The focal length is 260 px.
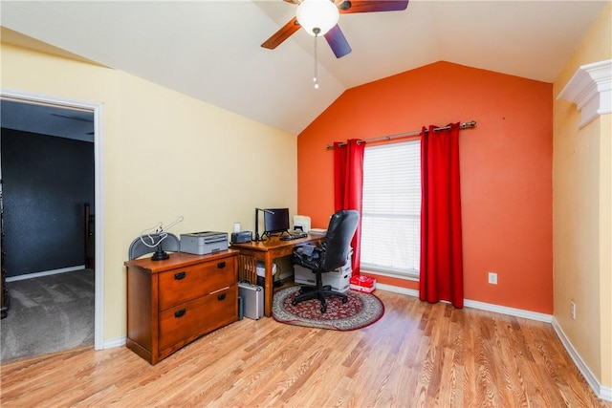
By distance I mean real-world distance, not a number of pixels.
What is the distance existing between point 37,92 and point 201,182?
134 cm

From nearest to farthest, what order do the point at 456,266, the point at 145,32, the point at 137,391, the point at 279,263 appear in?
1. the point at 137,391
2. the point at 145,32
3. the point at 456,266
4. the point at 279,263

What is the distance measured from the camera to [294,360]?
190 cm

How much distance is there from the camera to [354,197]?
11.4 feet

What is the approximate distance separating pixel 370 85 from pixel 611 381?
344 cm

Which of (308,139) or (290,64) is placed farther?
(308,139)

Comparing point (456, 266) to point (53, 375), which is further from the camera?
point (456, 266)

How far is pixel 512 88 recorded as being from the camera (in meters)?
2.62

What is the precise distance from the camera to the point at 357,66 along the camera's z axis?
3074 millimetres

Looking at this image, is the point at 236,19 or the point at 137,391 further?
the point at 236,19

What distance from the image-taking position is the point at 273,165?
3.70 meters

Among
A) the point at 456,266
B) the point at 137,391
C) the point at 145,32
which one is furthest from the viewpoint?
the point at 456,266

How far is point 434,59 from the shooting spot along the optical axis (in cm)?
297

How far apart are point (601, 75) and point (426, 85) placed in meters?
1.77

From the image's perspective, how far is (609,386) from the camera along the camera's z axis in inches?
59.6

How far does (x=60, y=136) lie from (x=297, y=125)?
3.96m

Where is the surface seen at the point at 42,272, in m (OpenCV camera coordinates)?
(-4.14, 1.08, 4.03)

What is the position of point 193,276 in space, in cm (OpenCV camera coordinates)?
(-93, 60, 211)

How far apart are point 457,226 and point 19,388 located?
3761 mm

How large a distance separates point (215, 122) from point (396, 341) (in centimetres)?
283

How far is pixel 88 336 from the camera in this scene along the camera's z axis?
2.20 meters

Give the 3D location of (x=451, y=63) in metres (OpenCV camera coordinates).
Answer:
(1.67, -1.61, 2.93)

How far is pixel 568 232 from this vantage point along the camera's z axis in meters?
2.08
